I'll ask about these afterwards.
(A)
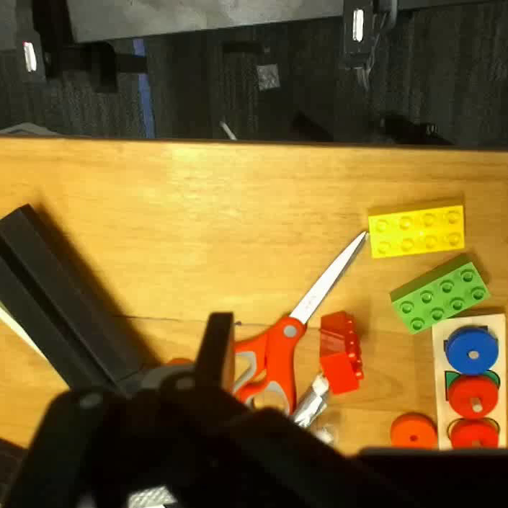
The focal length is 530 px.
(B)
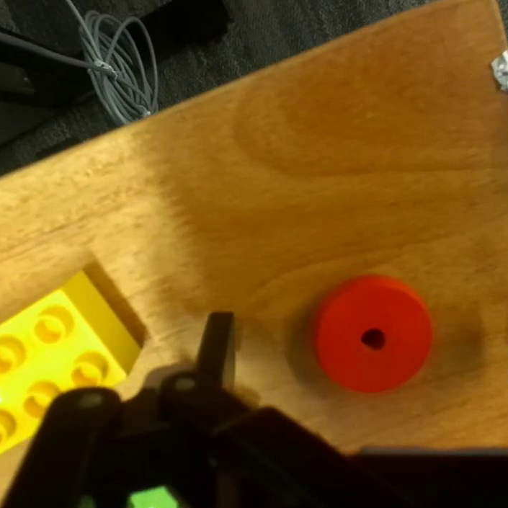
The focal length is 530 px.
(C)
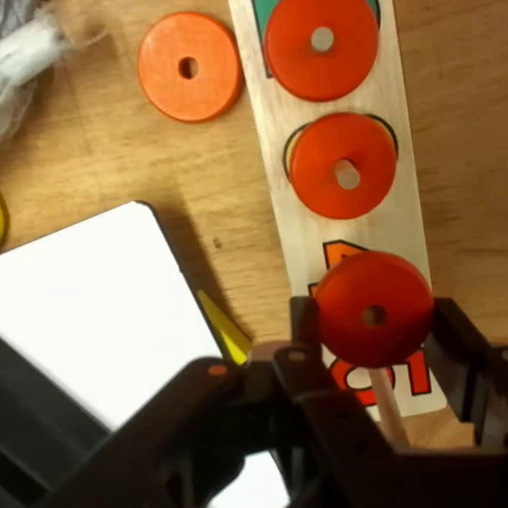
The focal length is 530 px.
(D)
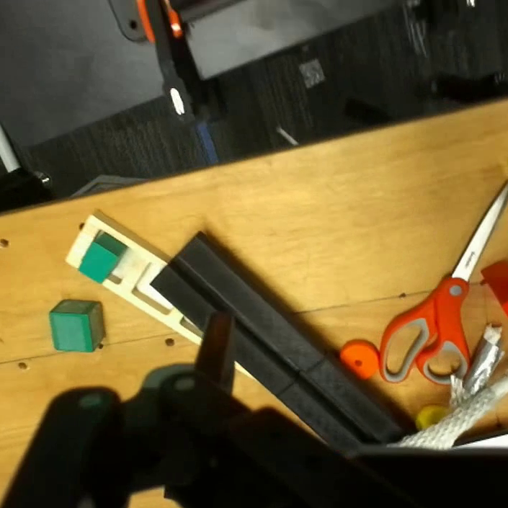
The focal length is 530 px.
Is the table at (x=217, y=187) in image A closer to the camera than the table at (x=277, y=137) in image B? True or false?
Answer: false
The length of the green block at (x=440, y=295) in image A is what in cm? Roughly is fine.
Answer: around 7 cm
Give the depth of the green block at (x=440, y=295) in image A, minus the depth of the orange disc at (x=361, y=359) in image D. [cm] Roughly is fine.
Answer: -11 cm
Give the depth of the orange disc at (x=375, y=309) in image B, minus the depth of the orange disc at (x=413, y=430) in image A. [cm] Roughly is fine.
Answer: -28 cm
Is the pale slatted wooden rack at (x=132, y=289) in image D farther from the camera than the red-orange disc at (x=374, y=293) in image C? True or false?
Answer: true
